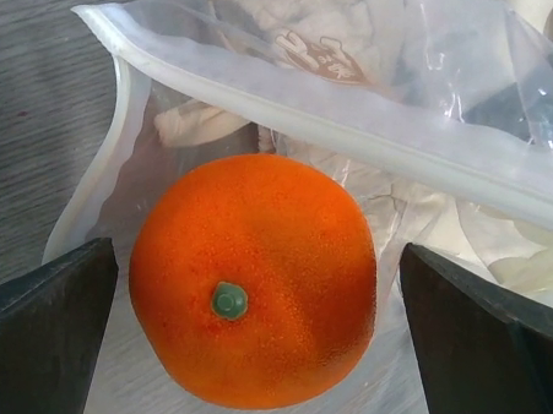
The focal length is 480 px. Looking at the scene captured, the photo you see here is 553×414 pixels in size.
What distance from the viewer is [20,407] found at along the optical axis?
9.1cm

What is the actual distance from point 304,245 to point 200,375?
0.042m

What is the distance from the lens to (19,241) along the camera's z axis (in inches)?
6.96

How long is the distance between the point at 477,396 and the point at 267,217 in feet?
0.199

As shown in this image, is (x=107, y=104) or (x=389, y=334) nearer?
(x=107, y=104)

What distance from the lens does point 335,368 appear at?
4.95 inches

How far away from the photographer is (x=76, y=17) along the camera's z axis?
17.9 centimetres

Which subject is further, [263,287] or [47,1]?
[47,1]

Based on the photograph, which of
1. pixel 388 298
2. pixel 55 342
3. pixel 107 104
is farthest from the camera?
pixel 388 298

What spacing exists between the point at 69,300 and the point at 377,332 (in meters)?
0.189

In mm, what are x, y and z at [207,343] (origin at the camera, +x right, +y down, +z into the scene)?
(-17, 34, 119)

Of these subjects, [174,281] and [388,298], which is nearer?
[174,281]

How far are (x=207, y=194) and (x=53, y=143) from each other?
3.45 inches

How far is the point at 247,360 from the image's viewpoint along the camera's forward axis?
0.391 feet

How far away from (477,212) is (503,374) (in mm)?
158

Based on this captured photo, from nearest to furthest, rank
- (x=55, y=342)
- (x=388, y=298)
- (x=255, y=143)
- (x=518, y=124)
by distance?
1. (x=55, y=342)
2. (x=518, y=124)
3. (x=255, y=143)
4. (x=388, y=298)

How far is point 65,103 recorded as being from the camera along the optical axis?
0.180 metres

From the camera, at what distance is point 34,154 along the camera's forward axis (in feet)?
0.579

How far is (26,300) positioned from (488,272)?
21.8 cm

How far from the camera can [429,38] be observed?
193 millimetres

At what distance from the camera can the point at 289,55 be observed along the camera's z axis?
18.6 cm

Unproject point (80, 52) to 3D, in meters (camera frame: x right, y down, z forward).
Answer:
(-0.075, -0.060, 0.180)

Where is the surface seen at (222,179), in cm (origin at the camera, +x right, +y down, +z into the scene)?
(-1.4, -0.7, 12.8)
